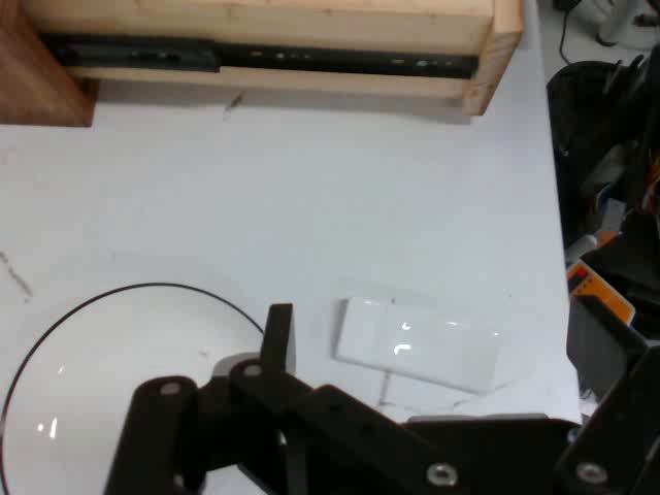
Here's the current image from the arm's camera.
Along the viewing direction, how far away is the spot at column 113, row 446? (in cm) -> 40.7 centimetres or so.
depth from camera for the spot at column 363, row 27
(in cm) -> It's 39.2 centimetres away.
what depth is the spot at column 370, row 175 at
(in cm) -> 46.9 centimetres from the camera.
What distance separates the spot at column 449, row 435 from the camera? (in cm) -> 11.4 centimetres from the camera.
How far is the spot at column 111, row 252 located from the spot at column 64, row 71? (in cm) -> Straight line: 12.9 centimetres.
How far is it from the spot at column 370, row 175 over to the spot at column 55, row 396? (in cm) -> About 26.5 centimetres, straight-line.
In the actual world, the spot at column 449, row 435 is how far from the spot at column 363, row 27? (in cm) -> They're about 32.7 centimetres apart.
